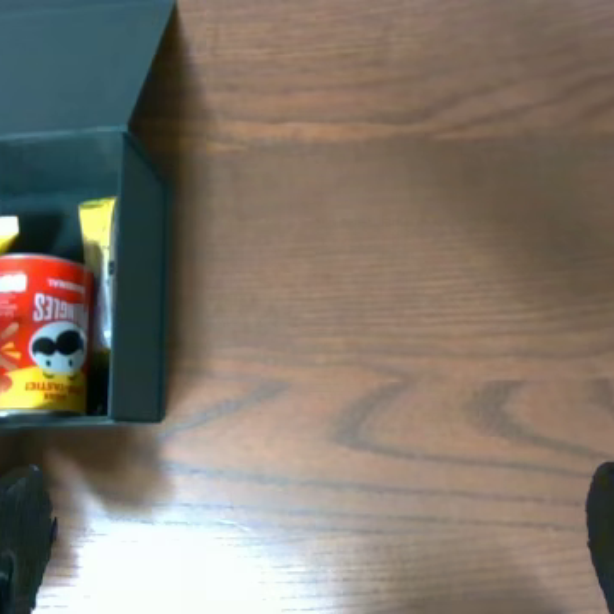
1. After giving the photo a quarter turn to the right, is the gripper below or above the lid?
below
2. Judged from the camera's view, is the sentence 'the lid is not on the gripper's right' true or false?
true
